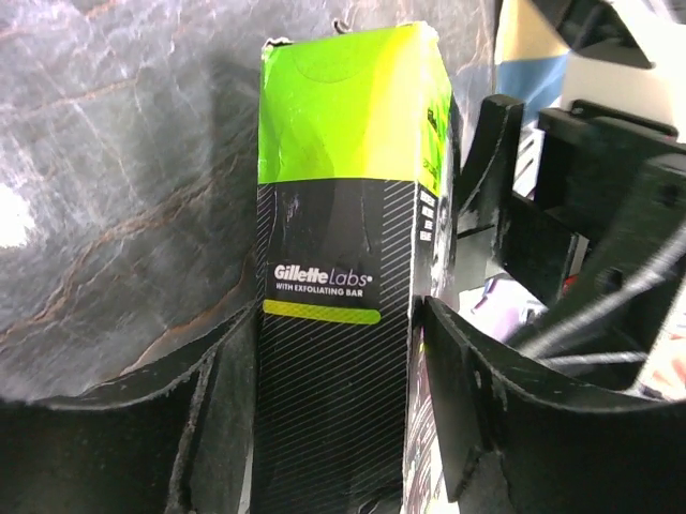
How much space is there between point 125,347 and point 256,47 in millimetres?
124

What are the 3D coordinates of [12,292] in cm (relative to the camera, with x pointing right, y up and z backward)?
(-8.8, -0.9, -10.8)

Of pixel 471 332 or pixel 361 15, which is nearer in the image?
pixel 471 332

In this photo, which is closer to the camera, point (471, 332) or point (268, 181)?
point (471, 332)

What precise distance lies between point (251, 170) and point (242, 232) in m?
0.026

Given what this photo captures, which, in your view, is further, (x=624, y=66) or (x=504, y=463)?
(x=624, y=66)

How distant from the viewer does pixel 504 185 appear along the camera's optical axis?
0.688 feet

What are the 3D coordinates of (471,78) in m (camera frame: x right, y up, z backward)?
(0.113, 0.167, -0.388)

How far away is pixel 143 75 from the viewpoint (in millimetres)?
131

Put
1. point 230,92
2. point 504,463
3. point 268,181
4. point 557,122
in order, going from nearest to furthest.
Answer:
1. point 504,463
2. point 268,181
3. point 230,92
4. point 557,122

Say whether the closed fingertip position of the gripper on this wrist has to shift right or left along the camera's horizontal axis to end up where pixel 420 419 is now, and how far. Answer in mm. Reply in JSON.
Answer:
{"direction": "right", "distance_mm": 25}

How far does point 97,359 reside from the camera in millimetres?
129

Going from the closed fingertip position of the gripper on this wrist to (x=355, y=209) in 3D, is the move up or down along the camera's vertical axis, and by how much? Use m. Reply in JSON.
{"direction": "up", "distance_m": 0.033}

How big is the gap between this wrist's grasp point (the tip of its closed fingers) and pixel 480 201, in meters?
0.100

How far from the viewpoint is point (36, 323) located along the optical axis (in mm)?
114

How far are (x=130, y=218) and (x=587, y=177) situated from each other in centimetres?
17.7

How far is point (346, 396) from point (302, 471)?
0.028 metres

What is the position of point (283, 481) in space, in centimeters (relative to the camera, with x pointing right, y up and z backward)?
(-2.0, -6.9, -12.9)

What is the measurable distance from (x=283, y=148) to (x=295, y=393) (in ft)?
0.246

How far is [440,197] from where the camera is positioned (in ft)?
0.495

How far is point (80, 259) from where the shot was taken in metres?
0.121

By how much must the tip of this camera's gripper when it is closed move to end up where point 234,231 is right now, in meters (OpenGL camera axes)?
(-0.045, 0.029, -0.020)

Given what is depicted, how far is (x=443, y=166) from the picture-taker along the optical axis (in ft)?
0.499

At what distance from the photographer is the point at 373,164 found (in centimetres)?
12.1

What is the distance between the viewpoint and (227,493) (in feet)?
0.322

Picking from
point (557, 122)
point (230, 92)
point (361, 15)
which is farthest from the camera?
point (361, 15)

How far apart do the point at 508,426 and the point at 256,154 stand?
14.3cm
